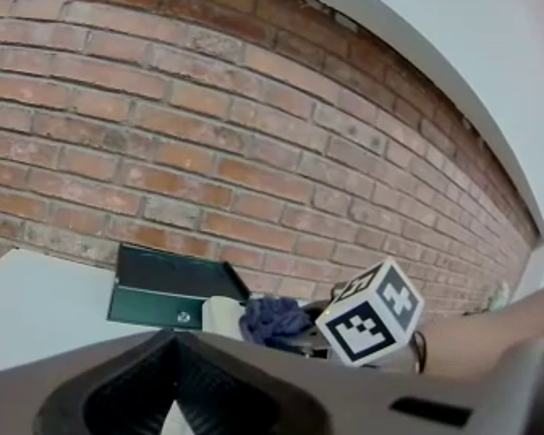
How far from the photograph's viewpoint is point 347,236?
2.237 feet

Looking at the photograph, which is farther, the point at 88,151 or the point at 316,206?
the point at 316,206

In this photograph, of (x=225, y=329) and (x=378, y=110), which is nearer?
(x=225, y=329)

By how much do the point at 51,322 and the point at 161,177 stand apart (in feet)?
1.073

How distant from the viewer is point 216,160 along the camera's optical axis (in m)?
0.475

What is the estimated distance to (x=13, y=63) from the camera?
0.781ft

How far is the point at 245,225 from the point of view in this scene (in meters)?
0.543

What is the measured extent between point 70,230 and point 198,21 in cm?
50.3

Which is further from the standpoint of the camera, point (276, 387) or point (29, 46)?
point (29, 46)

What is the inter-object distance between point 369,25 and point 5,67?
0.776m

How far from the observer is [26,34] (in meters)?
0.235

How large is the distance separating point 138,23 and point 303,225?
0.561m

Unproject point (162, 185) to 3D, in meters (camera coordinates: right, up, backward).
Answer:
(-0.209, 0.065, -0.440)

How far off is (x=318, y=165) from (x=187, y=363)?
0.541 metres

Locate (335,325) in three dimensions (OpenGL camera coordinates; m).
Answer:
(0.067, -0.105, -0.244)

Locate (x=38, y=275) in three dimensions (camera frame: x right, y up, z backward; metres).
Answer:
(-0.414, -0.118, -0.303)

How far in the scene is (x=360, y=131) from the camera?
0.611 metres

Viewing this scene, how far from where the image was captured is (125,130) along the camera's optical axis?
38.1 centimetres

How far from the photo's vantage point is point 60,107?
12.20 inches

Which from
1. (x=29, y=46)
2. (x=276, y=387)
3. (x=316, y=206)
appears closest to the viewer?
(x=276, y=387)

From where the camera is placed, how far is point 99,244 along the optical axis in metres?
0.413

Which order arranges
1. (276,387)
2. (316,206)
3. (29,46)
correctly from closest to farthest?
(276,387)
(29,46)
(316,206)

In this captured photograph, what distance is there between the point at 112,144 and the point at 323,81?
0.472 metres
